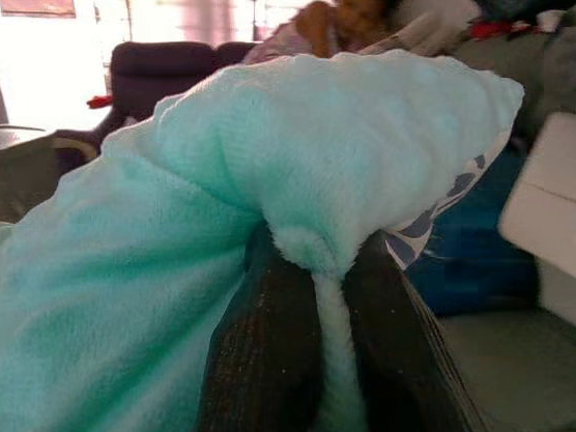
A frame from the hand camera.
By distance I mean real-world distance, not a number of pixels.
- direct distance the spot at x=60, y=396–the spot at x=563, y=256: 63 centimeters
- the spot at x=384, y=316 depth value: 6 centimeters
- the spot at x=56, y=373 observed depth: 7 centimeters
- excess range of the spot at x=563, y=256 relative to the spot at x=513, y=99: 41 centimeters
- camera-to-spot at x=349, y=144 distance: 8 centimeters
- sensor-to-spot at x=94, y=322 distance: 8 centimeters
